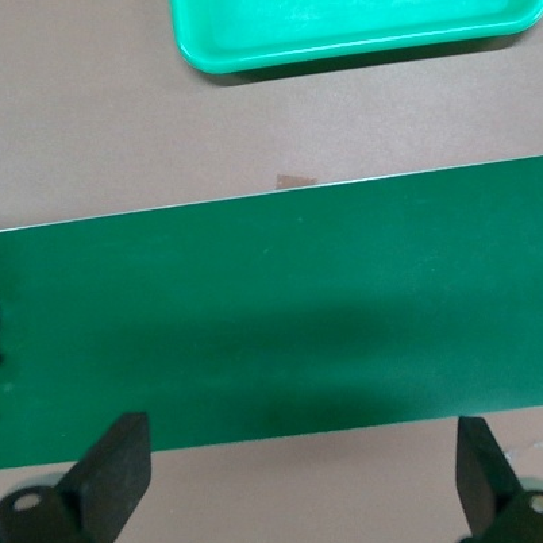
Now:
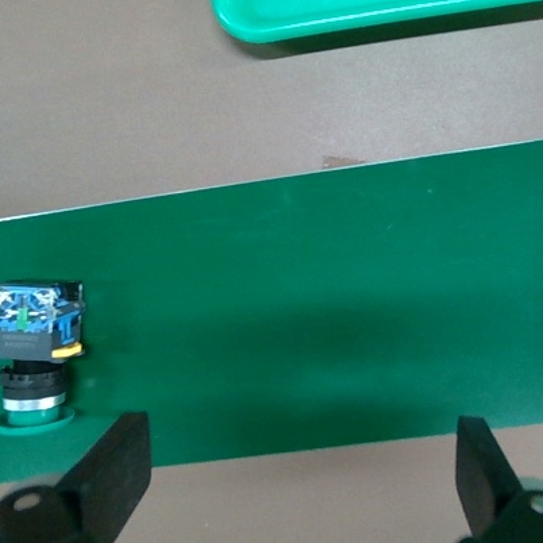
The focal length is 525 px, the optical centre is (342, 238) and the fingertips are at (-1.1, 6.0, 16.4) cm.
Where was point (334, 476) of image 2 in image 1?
[304, 460]
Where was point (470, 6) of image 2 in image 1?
[412, 42]
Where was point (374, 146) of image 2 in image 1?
[324, 166]
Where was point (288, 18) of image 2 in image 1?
[246, 50]
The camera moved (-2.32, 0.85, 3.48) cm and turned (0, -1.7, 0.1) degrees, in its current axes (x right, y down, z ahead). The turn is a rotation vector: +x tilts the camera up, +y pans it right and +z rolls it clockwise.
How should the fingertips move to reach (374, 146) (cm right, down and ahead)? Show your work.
Match in image 1: (324, 166)
Lens distortion: small
Without the rotation = (324, 166) rotated by (0, 1.7, -0.1) degrees = (339, 166)
Parallax in x = 339 - 374 = -35 px
Pixels from centre = 339 - 342 = -3 px
Depth = (focal length · move right - pixels from centre · move ahead) / parallax = (525 · (-2.32) - (-3) · 3.48) / (-35) = (-1218 - (-10.44)) / (-35) = -1207.56 / (-35) = 34.5 cm
Right of the camera = (x - centre x) · depth / focal length = (374 - 342) · 34.5 / 525 = 2.1 cm
Down from the camera = (y - centre y) · depth / focal length = (146 - 238) · 34.5 / 525 = -6.0 cm
Offset = (right, down, depth) - fingertips = (2.1, -6.0, 34.5) - (-1.1, 6.0, 16.4) = (3.2, -12.0, 18.1) cm
Between the fingers? no
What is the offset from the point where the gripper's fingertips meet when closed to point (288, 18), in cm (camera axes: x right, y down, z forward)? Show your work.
Match in image 1: (246, 50)
Lens distortion: small
Without the rotation = (246, 50) rotated by (0, 1.7, -0.1) degrees = (262, 51)
Parallax in y = 51 - 18 = 33 px
Pixels from centre = 51 - 238 = -187 px
Depth = (focal length · move down - pixels from centre · move ahead) / parallax = (525 · 0.85 - (-187) · 3.48) / 33 = (446.25 - (-650.76)) / 33 = 1097.01 / 33 = 33.2 cm
Right of the camera ≈ -3.5 cm
Down from the camera ≈ -14.1 cm
Offset = (right, down, depth) - fingertips = (-3.5, -14.1, 33.2) - (-1.1, 6.0, 16.4) = (-2.4, -20.1, 16.8) cm
Between the fingers? no
